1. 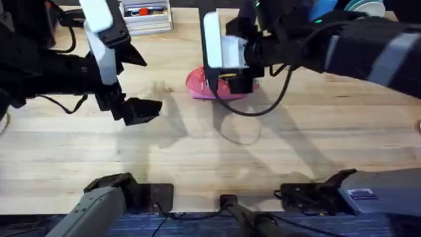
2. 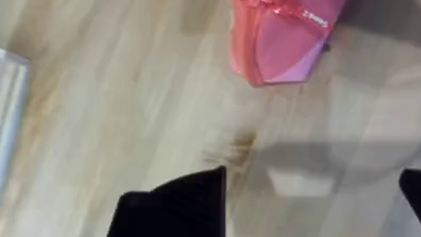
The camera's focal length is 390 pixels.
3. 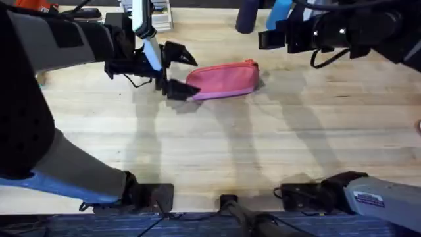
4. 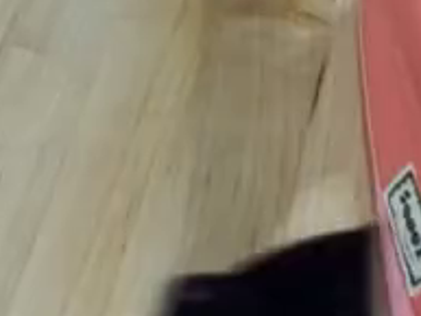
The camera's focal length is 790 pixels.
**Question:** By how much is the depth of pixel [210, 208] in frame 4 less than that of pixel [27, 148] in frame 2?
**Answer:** 152 mm

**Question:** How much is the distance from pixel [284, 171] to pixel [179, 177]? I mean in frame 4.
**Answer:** around 40 mm

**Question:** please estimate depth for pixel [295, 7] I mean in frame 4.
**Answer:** around 343 mm

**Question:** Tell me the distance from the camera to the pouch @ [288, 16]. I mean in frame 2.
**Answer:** around 309 mm

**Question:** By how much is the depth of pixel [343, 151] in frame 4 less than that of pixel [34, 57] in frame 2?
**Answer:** 164 mm

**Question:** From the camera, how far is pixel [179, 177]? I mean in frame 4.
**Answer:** around 311 mm

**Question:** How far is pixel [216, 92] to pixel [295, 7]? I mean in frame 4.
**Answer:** around 53 mm

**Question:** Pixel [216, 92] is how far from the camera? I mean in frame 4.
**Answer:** around 328 mm

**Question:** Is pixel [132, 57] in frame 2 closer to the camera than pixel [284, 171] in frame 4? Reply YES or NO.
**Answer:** NO

